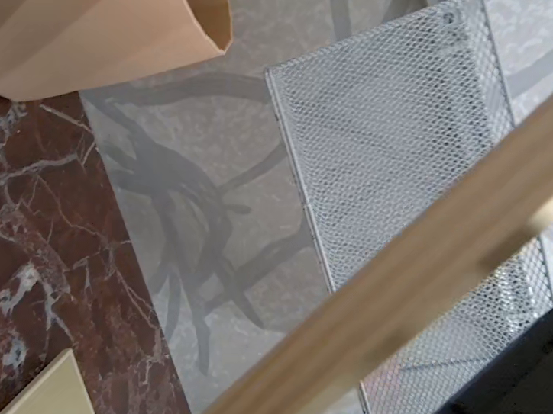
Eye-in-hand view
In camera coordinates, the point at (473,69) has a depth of 50.5 centimetres.
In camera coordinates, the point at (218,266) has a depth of 62.9 centimetres.
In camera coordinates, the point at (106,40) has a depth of 32.5 centimetres.
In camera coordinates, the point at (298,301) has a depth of 62.9 centimetres.
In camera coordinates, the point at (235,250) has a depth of 62.2 centimetres.
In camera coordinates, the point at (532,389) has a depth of 13.2 centimetres.
